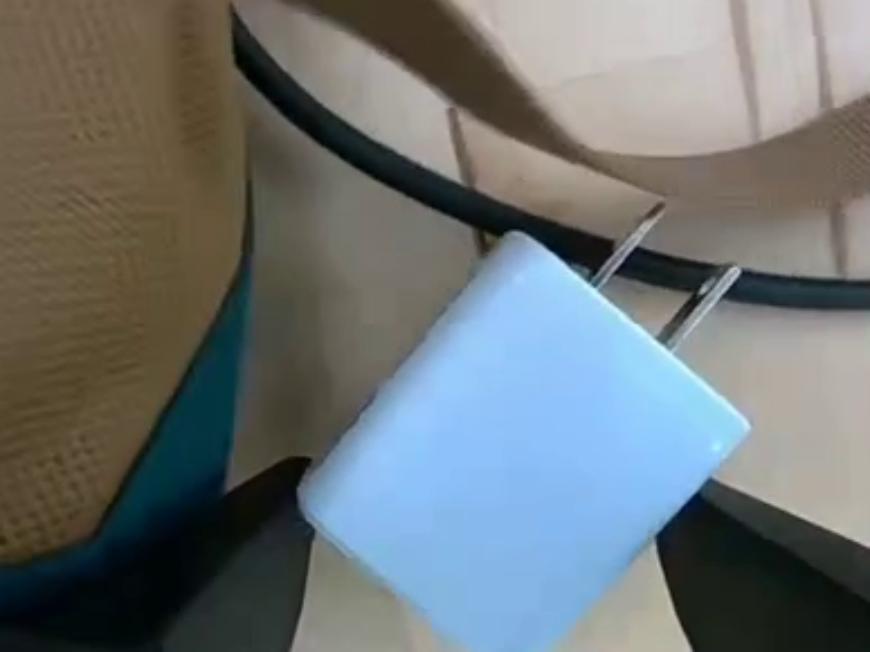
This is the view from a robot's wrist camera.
Question: Give me the fingertip distance to the white plug-in charger. Answer in a sentence.
Answer: The white plug-in charger lies roughly 30 mm from the fingertips.

